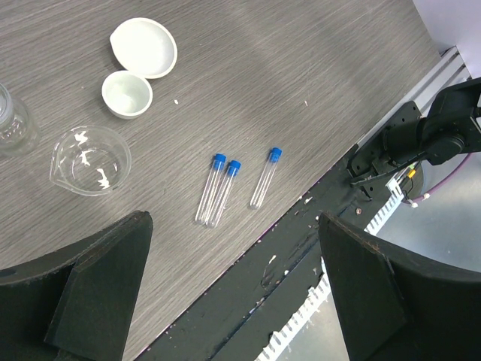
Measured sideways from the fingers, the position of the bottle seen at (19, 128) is 163 millimetres left.
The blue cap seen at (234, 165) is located 204 millimetres from the end effector's fingertips.
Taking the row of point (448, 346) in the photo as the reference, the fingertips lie above it.
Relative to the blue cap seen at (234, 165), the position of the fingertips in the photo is lower.
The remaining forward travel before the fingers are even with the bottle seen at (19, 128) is 91 millimetres.
